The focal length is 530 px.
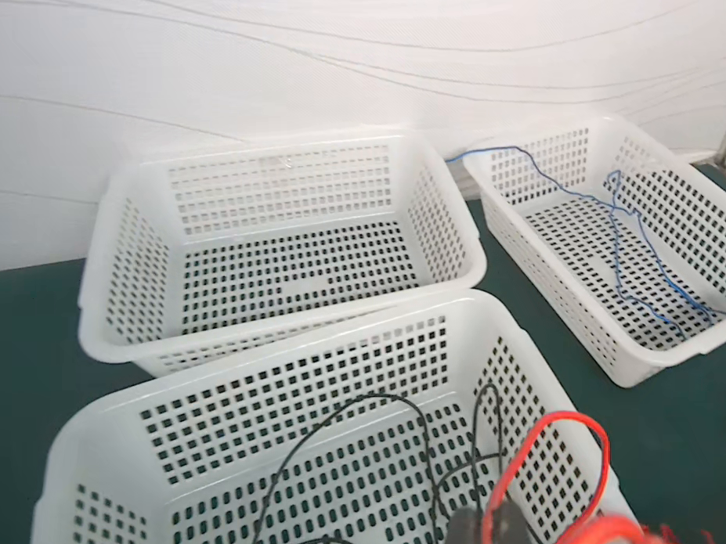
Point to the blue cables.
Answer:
[618,246]

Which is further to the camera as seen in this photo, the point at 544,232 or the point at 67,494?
the point at 544,232

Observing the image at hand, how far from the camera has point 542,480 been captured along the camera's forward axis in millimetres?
415

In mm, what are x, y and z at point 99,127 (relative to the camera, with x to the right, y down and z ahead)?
(-261, -142, 609)

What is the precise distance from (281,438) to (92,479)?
13.8 centimetres

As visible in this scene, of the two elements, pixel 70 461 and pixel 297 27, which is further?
pixel 297 27

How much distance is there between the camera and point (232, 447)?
48.4 cm

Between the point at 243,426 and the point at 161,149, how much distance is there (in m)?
0.32

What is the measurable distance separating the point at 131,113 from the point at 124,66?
0.158 feet

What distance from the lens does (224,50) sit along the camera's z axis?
57.1cm

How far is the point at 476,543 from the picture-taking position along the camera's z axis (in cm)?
8.7

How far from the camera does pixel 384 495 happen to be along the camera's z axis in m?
0.47

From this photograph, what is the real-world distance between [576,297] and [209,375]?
0.32m

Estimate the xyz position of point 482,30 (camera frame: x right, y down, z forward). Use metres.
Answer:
(0.141, -0.266, 0.591)

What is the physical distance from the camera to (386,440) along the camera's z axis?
501mm

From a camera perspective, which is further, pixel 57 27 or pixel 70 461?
pixel 57 27

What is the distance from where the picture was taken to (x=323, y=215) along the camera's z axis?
2.284ft

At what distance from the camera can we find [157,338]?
580 mm
